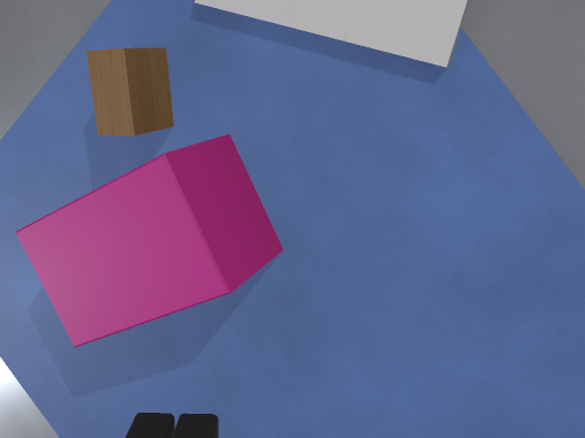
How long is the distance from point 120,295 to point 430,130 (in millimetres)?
132

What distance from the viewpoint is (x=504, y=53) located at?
196 mm

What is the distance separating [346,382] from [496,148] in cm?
11.8

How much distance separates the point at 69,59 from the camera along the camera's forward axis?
26.1 centimetres

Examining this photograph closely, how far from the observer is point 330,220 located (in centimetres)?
23.5

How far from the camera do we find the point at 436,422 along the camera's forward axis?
242 millimetres

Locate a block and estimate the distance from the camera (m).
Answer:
[130,90], 0.222 m

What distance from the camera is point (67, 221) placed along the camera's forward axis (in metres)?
0.222

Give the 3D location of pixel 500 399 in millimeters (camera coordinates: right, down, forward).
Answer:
(81, 71, 229)

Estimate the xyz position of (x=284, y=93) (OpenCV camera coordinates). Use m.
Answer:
(-0.003, -0.049, 0.228)

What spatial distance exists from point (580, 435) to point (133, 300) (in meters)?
0.177

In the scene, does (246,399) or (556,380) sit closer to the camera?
(556,380)

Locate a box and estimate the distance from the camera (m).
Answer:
(152, 241), 0.209 m

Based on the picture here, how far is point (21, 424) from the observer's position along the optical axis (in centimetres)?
34.8

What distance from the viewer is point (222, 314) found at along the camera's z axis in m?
0.268

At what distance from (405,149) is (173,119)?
100 millimetres

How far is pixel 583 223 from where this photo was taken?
20.0 cm
